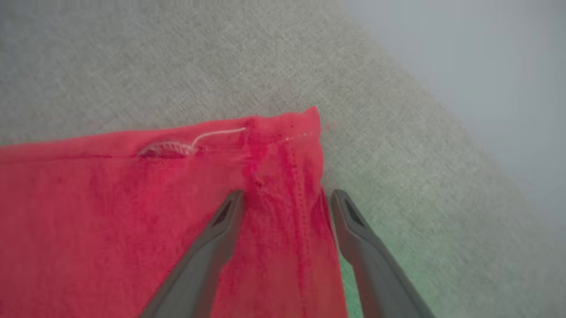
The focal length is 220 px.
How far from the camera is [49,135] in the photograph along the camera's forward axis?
0.364 feet

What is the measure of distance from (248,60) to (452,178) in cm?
14.5

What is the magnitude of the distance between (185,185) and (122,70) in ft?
0.248

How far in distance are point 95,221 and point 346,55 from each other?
16.7 centimetres

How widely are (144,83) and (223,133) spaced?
2.16 inches

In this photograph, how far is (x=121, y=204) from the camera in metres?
0.105

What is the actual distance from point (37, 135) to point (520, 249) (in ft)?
0.962

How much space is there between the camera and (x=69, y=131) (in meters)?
0.112

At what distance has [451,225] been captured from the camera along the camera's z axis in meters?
0.129

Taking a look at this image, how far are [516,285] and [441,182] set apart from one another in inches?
3.18

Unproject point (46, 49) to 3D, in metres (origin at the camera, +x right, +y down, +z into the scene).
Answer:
(-0.134, -0.062, 0.117)

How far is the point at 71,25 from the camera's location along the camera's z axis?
0.399 ft

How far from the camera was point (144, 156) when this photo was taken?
110 millimetres

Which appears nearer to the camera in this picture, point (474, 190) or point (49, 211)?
point (49, 211)

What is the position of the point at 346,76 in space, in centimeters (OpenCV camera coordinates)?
(4.1, -5.2, 13.9)

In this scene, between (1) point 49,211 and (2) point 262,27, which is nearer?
(1) point 49,211

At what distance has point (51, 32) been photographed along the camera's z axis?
11.9 centimetres

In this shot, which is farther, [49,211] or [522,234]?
[522,234]

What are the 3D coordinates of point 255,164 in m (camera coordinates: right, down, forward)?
(-0.013, 0.003, 0.112)

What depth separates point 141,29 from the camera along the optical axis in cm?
12.6

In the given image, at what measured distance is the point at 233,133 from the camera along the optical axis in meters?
0.111
